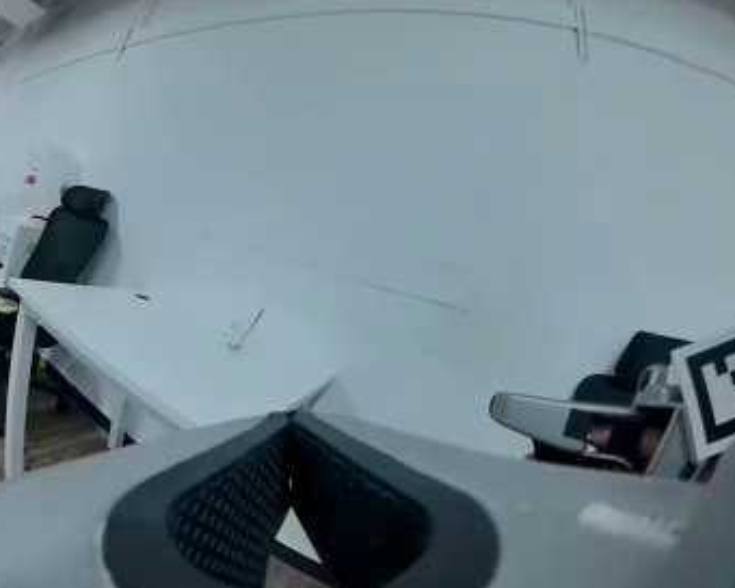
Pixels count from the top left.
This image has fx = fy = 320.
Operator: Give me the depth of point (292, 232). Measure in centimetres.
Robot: It's roughly 111.2 centimetres from the lens.
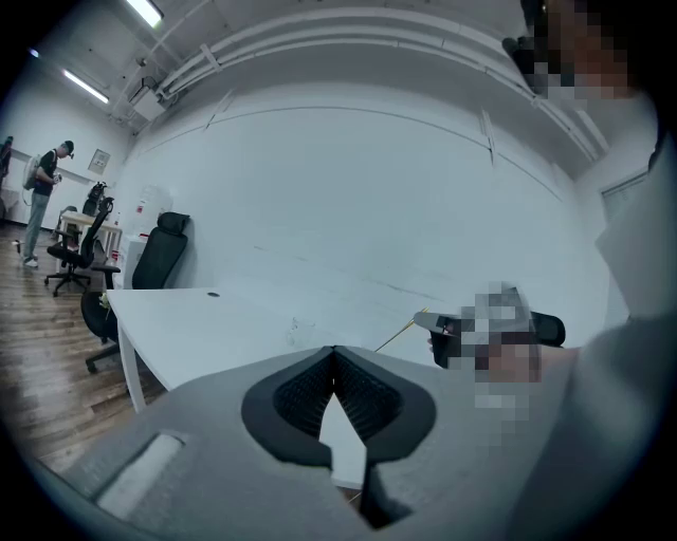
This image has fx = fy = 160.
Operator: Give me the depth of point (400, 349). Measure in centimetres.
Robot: It's roughly 70.1 centimetres from the lens.
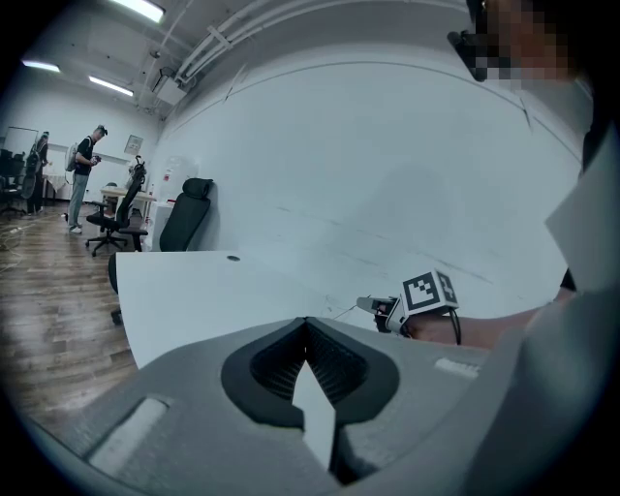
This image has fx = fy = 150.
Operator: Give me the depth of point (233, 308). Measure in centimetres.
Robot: It's roughly 35.4 centimetres from the lens.
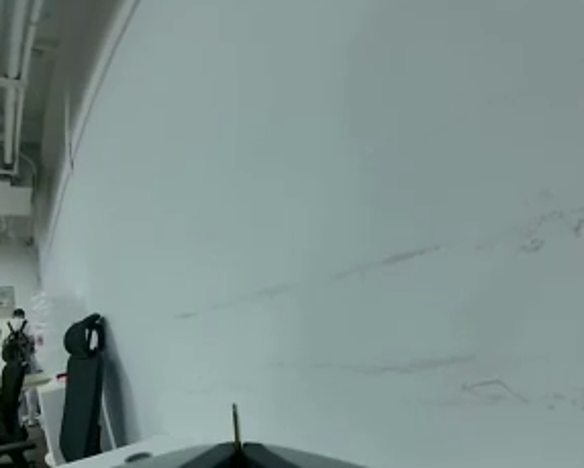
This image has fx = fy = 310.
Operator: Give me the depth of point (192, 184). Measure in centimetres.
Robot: It's roughly 59.7 centimetres from the lens.
